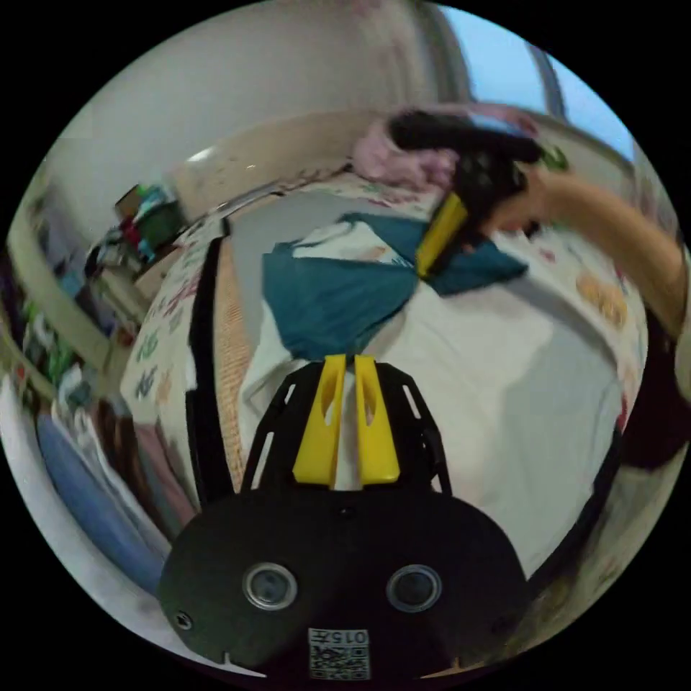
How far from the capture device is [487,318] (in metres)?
0.21

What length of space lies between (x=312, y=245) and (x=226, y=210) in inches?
54.44

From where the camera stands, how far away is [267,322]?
10.94 inches

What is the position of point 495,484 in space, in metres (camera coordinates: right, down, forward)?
(0.128, 0.114, 0.124)

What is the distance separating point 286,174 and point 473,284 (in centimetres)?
182.8

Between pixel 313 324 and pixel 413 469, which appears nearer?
pixel 413 469

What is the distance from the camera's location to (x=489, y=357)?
0.19 metres

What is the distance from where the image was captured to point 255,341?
26.4cm

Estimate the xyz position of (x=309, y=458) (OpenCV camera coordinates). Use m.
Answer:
(-0.013, 0.038, 0.066)

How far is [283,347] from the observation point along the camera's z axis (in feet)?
0.79

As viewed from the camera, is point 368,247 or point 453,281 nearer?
point 453,281

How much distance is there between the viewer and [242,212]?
36.19 inches

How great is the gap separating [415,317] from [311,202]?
0.74m

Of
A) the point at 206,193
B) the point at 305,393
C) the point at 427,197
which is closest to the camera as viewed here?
the point at 305,393

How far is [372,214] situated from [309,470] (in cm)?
58.2

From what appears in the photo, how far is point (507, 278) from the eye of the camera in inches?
9.80

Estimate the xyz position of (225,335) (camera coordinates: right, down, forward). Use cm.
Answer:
(-19.3, -2.7, 28.6)

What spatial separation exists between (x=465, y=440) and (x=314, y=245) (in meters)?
0.42

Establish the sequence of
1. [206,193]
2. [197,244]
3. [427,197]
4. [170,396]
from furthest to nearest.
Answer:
[206,193] → [197,244] → [427,197] → [170,396]

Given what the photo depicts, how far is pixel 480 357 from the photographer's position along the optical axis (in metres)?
0.19

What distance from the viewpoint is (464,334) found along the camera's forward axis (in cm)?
20.8

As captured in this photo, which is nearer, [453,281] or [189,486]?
[189,486]

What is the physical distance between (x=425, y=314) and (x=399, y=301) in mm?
36
